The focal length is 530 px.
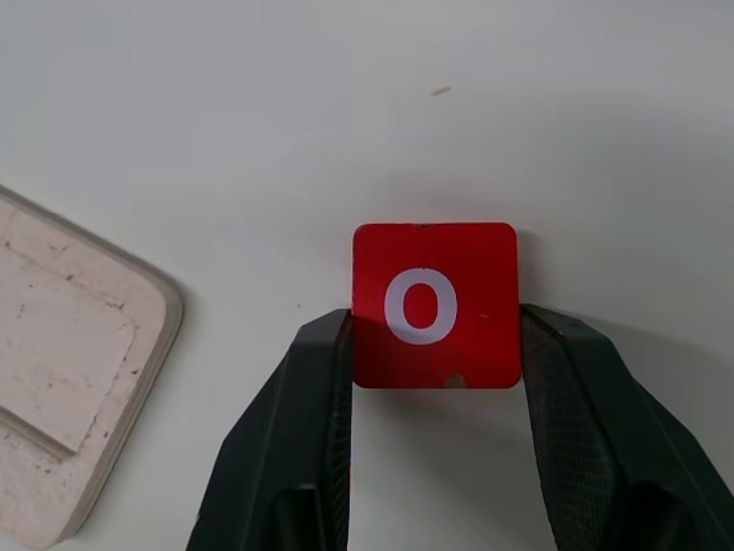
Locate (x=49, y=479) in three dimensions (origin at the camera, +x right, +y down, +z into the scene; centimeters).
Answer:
(-6.6, 4.3, 10.9)

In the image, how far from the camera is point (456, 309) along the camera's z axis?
94mm

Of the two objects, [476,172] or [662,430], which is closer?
[662,430]

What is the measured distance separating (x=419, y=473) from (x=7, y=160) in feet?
0.39

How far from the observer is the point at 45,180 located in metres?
0.12

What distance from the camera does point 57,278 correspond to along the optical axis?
11.6 cm

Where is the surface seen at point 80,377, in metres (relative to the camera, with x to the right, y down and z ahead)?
(-0.061, 0.022, 0.113)

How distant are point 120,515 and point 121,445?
0.02m

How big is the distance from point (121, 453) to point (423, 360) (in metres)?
0.07

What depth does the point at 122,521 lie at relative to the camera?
114 millimetres

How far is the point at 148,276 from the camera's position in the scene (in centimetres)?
11.3

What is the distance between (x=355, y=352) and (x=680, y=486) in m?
0.05

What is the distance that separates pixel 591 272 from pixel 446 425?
4.3cm

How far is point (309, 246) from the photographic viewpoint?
114mm

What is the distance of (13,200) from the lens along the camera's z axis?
0.406 feet

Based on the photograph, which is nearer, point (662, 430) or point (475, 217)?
point (662, 430)

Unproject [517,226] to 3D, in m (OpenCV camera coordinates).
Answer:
(0.031, -0.010, 0.108)

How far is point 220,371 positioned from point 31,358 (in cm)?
4.2

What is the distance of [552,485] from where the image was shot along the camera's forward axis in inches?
3.08

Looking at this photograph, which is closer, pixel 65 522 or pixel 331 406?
pixel 331 406

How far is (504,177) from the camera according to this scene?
0.11 metres
